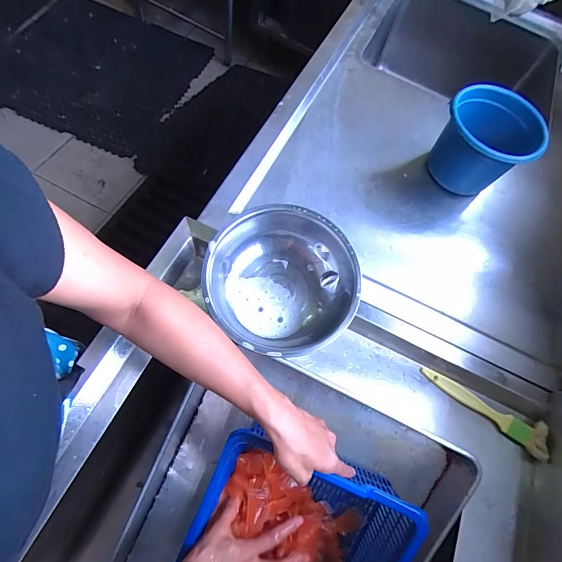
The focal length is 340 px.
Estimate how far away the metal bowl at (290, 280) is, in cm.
53.4
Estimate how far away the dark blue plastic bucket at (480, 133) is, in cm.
67.8
